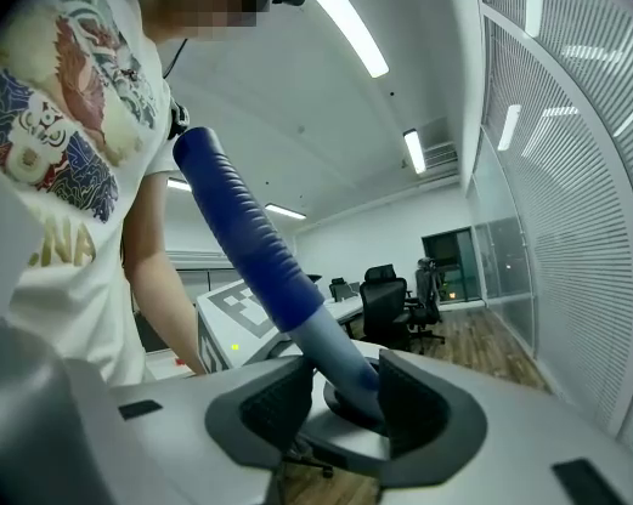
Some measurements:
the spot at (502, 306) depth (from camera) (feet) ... 6.0
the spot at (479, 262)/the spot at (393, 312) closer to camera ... spot at (393, 312)
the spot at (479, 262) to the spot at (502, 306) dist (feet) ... 5.3
